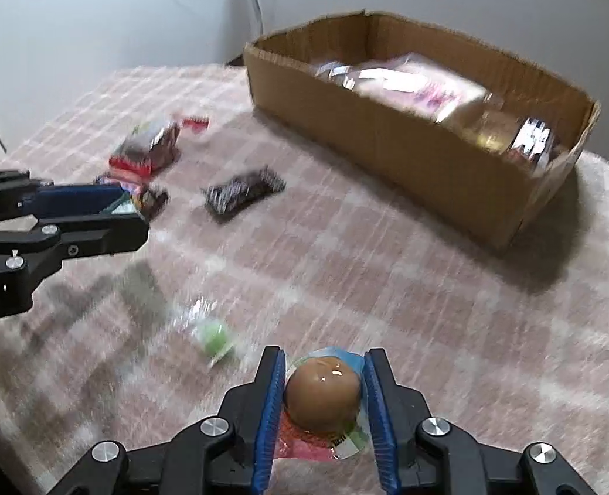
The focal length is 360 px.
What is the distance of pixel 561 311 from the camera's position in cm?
16.2

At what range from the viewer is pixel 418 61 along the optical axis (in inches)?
10.82

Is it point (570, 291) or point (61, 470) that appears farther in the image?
point (570, 291)

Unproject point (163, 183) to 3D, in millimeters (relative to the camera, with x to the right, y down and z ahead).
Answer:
(-108, -49, 259)

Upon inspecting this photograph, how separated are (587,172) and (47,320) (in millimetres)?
420

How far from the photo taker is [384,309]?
176 millimetres

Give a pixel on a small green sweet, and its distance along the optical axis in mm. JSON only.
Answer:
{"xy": [213, 336], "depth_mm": 172}

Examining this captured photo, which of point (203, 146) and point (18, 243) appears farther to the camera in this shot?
point (203, 146)

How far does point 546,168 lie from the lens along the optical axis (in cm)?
14.1

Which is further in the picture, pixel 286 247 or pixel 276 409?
pixel 286 247

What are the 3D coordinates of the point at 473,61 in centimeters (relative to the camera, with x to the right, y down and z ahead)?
(15.5, -17.7, 27.9)

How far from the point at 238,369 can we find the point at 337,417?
6.8cm

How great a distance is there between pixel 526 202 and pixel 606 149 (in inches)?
27.02

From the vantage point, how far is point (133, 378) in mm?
159

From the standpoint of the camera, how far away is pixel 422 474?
63 mm

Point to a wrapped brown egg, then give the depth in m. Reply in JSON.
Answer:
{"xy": [321, 393], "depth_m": 0.106}

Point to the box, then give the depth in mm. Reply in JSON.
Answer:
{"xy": [412, 131], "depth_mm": 184}

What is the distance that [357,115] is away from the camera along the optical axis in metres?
0.212

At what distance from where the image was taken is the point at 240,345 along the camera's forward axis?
0.550 ft

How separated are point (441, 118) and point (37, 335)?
0.297 m
